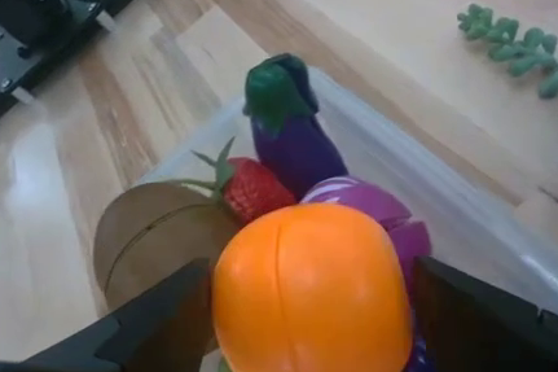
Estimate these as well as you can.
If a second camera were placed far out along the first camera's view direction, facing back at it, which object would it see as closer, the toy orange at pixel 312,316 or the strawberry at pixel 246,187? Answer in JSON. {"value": "the strawberry"}
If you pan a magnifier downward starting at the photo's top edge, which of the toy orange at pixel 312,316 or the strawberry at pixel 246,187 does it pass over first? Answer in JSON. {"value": "the strawberry"}
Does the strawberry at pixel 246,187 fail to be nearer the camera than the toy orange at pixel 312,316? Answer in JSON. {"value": "yes"}
